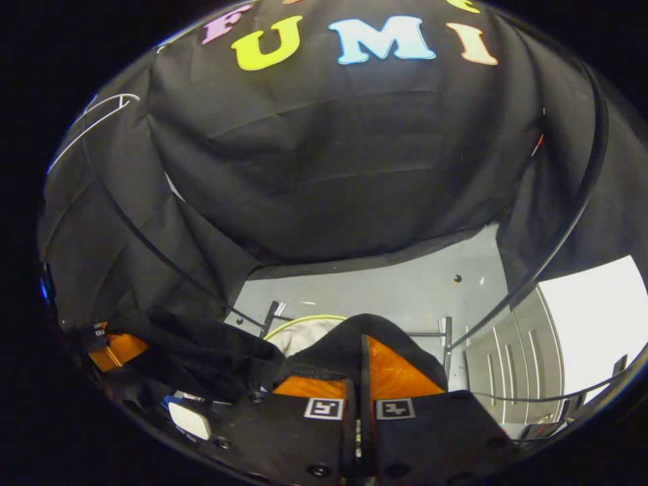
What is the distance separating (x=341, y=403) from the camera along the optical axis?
6.2cm

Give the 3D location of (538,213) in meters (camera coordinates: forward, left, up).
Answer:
(0.575, -0.913, 0.160)

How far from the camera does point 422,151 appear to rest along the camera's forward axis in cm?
68.5

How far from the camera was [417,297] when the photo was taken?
934 mm

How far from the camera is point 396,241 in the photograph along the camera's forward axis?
41.42 inches

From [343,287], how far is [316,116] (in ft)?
3.065

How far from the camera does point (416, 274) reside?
1011 millimetres

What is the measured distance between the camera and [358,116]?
632mm

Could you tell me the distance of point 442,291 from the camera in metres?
0.898

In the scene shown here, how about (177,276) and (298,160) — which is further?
(177,276)

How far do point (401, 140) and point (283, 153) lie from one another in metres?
0.453

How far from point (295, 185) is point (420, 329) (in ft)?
2.952

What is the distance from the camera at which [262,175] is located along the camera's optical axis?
0.856m

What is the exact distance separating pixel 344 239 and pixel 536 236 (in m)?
0.938

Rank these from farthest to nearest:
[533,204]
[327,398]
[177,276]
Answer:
[177,276] → [533,204] → [327,398]

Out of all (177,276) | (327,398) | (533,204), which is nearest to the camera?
(327,398)

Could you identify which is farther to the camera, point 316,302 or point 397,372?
point 316,302

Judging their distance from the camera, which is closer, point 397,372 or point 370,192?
point 397,372

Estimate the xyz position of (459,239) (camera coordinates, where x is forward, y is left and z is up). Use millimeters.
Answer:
(1000, -726, 23)

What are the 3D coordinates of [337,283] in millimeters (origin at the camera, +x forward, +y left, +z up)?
(1167, -73, -251)

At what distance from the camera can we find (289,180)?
86.0 cm

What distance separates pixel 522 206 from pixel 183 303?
200.5cm

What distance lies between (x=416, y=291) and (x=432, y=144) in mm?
759
